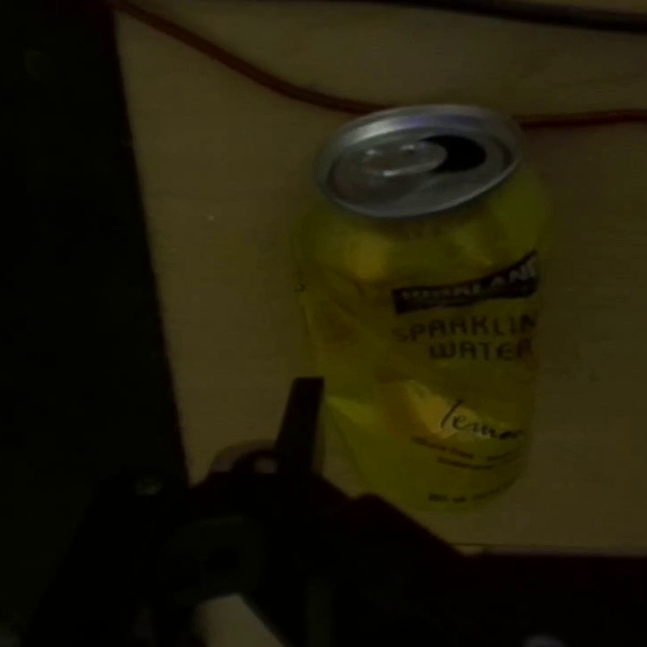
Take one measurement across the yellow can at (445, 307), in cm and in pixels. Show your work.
Physical size ≈ 6.6 cm
Edges: (298, 298), (539, 313)
Apparent size = √((539 − 298)² + (313 − 298)²) = 241 px
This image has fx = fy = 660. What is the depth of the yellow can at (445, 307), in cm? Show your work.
Distance from the camera = focal length × physical size ÷ apparent size = 660 × 6.6 ÷ 241 = 18.1 cm
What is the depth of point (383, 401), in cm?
19.4
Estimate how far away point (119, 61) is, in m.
0.176
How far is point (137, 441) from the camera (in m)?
0.285
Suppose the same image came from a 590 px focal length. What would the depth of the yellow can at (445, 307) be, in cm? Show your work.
Distance from the camera = focal length × physical size ÷ apparent size = 590 × 6.6 ÷ 241 = 16.2 cm
